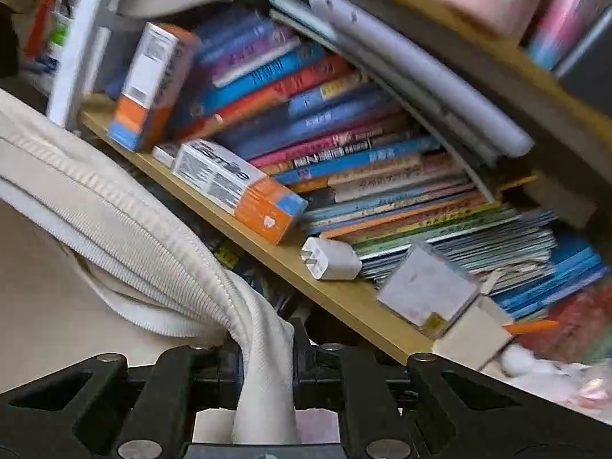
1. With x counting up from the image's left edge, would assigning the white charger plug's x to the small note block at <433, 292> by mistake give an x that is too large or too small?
too small
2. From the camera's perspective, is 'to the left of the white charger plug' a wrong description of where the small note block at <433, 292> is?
yes
